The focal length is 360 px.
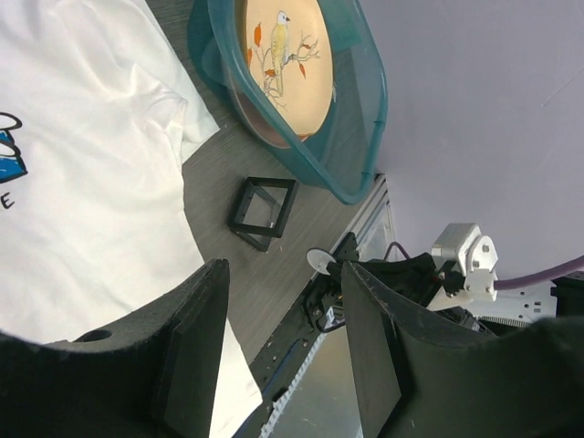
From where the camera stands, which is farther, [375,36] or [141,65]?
[375,36]

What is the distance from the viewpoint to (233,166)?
1.407ft

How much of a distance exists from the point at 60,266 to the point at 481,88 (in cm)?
68.3

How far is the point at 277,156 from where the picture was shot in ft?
1.601

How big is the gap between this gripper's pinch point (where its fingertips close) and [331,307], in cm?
52.8

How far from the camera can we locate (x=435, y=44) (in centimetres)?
62.3

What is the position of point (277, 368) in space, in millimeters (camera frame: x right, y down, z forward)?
(-22, 220, 533)

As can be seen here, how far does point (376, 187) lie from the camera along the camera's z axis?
2.645 ft

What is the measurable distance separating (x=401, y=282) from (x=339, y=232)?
1.147ft

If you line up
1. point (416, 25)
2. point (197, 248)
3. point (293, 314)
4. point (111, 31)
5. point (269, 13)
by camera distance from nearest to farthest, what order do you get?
point (111, 31) → point (197, 248) → point (269, 13) → point (293, 314) → point (416, 25)

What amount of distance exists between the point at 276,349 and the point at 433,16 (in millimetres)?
600

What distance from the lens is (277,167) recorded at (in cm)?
49.9

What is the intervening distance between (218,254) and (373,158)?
0.300 m

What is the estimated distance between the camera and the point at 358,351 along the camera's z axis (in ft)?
0.376

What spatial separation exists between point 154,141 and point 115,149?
0.033m

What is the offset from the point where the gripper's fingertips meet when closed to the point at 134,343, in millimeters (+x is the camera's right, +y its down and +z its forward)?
(-25, 4, -85)

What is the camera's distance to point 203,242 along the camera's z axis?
1.311ft

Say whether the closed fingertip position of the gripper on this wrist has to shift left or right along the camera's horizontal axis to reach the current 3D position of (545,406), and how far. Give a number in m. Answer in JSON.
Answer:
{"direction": "right", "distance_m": 0.030}

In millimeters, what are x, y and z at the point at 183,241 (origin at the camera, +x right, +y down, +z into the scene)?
(-113, 21, 371)

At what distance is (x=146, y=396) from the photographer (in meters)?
0.063

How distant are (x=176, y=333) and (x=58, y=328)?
257mm

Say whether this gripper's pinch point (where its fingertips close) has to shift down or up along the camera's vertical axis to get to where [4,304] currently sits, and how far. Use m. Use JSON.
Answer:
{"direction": "down", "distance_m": 0.040}

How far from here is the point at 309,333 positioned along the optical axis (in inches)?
23.82

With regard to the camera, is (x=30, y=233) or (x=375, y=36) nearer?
(x=30, y=233)

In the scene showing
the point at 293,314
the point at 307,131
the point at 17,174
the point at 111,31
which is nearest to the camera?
the point at 17,174

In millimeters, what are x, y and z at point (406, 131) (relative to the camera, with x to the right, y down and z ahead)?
(238, -186, 747)
